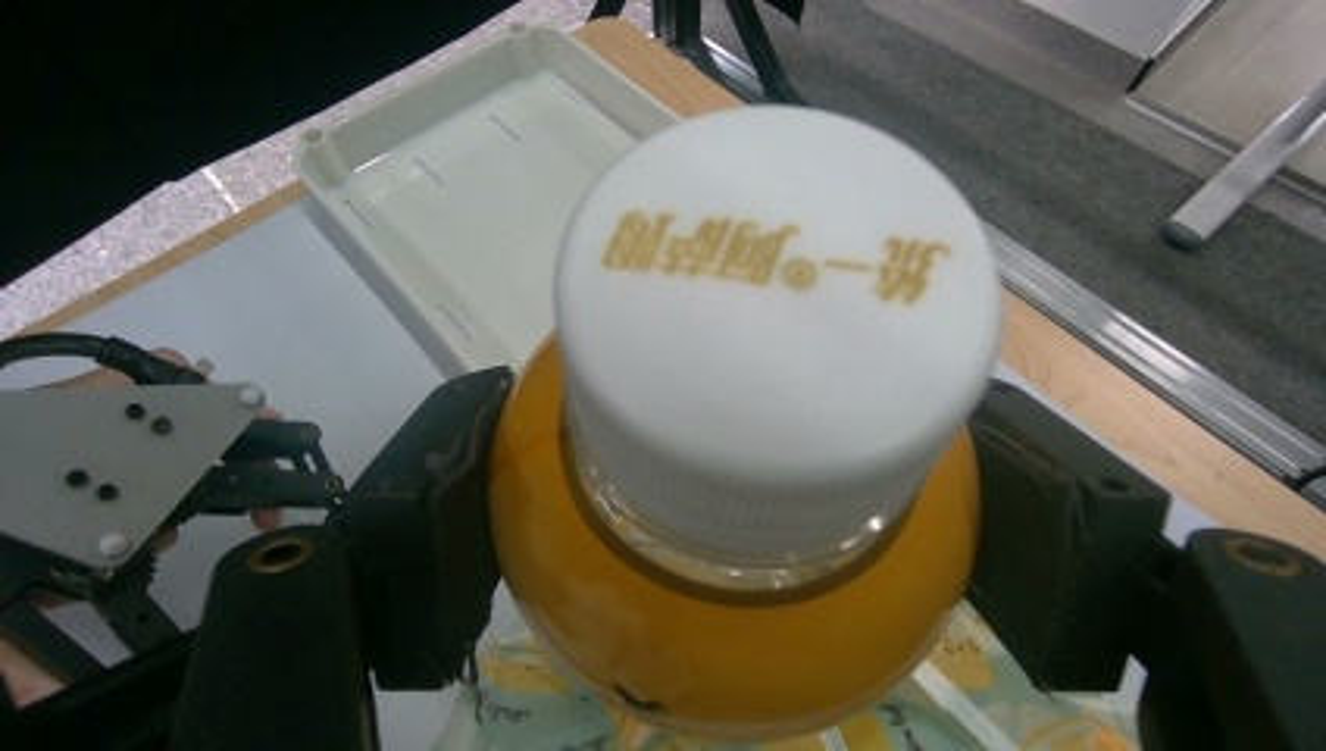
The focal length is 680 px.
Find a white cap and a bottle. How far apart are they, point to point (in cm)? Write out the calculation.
White cap: pixel (780, 305), depth ≈ 5.2 cm
Bottle: pixel (733, 489), depth ≈ 4.9 cm
Difference in the image plane ≈ 1.4 cm
Depth difference = 5.2 - 4.9 = 0.3 cm
Straight-line distance = √(difference in the image plane² + depth difference²) = √(1.4² + 0.3²) = 1.4 cm
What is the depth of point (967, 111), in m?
1.404
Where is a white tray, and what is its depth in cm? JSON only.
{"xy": [455, 173], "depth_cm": 46.0}
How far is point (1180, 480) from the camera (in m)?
0.368
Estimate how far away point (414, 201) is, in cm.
44.8
